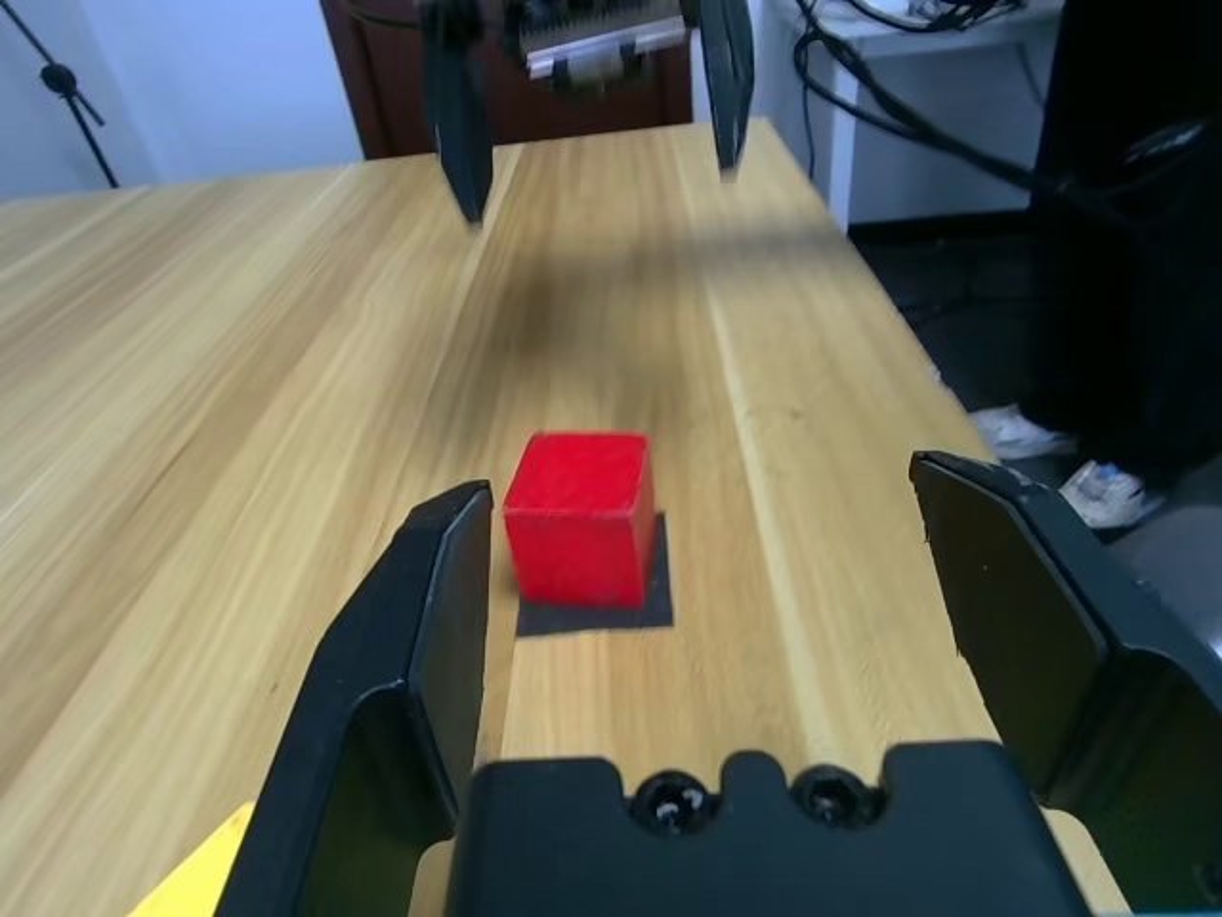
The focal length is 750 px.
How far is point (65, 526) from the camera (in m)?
0.29
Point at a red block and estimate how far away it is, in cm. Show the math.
Pixel: (579, 501)
Edges: (576, 602), (582, 432)
Size in pixels = √((582 - 576)² + (602 - 432)²) = 170 px
Real size ≈ 5.4 cm
Depth = focal length · real size / size in pixels = 750 · 5.4 / 170 = 23.8 cm
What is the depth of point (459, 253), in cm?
48.2
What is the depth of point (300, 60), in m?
1.83
